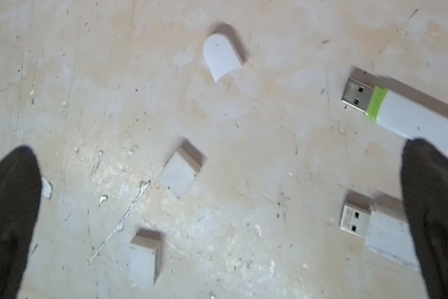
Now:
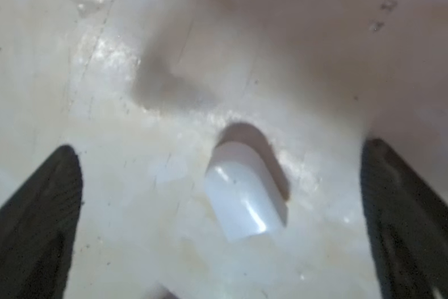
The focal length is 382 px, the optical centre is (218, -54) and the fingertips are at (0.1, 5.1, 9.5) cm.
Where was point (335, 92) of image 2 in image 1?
out of view
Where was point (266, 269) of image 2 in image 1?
[237, 108]
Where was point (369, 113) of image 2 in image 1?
[277, 7]
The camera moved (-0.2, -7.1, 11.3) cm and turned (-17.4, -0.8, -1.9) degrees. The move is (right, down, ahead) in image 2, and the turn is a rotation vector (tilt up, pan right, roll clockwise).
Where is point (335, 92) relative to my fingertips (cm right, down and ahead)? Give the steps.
Same point in image 1: out of view, so can't triangulate
Depth ≈ 9.6 cm
Right of the camera ≈ 2.9 cm
Down from the camera ≈ 3.4 cm
From the fingertips = (right, down, depth) - fingertips = (2.9, 3.4, 9.6) - (0.1, 5.1, 9.5) = (2.8, -1.7, 0.1) cm
If I closed now, would that point be between the fingertips? maybe
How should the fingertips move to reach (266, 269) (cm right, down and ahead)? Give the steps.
Same point in image 1: (237, 108)
Lens distortion: small
Without the rotation = (237, 108) rotated by (17.4, 0.8, 1.9) degrees = (238, -16)
Disparity in y = -16 - 269 = -285 px
Pixels from centre = -16 - (-54) = 38 px
Depth = (focal length × move down - pixels from centre × move ahead) / disparity = (382 × (-7.1) - 38 × 11.3) / (-285) = (-2712.2 - 429.4) / (-285) = -3141.6 / (-285) = 11.0 cm
Right of the camera ≈ 1.4 cm
Down from the camera ≈ 8.7 cm
From the fingertips = (right, down, depth) - fingertips = (1.4, 8.7, 11.0) - (0.1, 5.1, 9.5) = (1.3, 3.6, 1.5) cm
If I closed now, would that point be between the fingertips? no
